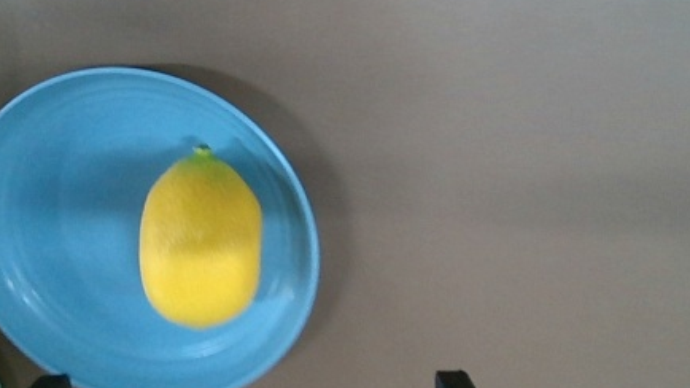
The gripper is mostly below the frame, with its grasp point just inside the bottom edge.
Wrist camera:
Please give the horizontal and the vertical move that line up the jaws with the lemon. Reply in plain English.
Answer:
Approximately 31 mm to the left and 16 mm up.
what sideways move puts the gripper in line with the blue plate at pixel 61,170? Reply in plain English.
Answer:
From here, 121 mm to the left.
How far forward is the lemon, measured from the fingertips along where the gripper points? Reply in plain English.
Answer:
Something like 123 mm.
What vertical correction in the tool frame aligns the tool tip with the blue plate at pixel 61,170? Reply in plain English.
Answer:
Around 30 mm up, I think.
